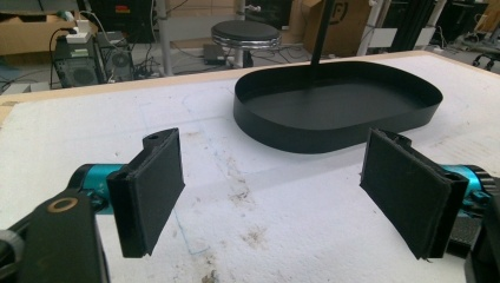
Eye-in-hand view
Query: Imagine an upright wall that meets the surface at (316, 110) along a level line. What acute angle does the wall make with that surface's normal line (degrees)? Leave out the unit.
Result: 2
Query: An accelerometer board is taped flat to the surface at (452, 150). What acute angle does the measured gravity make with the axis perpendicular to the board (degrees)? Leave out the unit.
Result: 0
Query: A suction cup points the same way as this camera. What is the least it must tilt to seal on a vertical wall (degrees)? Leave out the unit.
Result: 36
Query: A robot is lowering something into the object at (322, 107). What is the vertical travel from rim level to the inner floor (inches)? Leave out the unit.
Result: 1
